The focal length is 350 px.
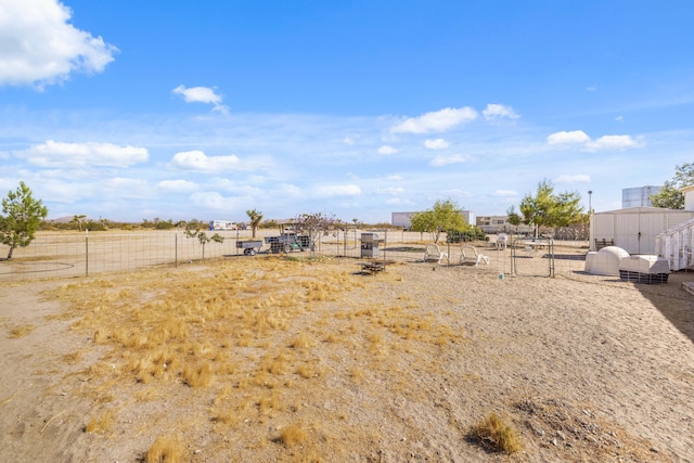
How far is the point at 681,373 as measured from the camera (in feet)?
19.1

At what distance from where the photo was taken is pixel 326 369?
20.5 feet

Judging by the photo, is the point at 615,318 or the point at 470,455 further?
the point at 615,318

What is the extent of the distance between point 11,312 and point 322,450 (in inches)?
436

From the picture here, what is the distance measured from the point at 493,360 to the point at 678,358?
11.2ft

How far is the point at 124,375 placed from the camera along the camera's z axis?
6012mm

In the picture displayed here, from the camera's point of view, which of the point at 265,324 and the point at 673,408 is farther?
the point at 265,324

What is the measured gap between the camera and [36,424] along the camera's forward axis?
4.60 m

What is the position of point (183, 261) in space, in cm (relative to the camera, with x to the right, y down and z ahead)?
(-1018, 189, 2167)

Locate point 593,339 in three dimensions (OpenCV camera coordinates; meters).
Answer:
(5.29, 2.33, 7.46)

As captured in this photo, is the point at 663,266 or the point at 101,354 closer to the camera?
the point at 101,354

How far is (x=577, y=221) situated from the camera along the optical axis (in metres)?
41.7

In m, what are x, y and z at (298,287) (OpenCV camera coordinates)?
(-1.87, 2.18, 13.44)

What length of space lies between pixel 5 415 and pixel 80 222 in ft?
261

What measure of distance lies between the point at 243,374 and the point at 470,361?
4.13 meters

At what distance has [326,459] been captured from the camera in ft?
12.8

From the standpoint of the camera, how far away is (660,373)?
5.83 metres

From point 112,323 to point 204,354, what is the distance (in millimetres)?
3812

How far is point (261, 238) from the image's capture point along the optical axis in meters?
49.6

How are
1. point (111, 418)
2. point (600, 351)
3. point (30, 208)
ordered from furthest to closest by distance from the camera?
point (30, 208) → point (600, 351) → point (111, 418)

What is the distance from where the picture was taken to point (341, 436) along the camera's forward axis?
4.32 meters

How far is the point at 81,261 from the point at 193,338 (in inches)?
784

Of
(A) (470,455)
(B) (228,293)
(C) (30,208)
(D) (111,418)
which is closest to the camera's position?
(A) (470,455)
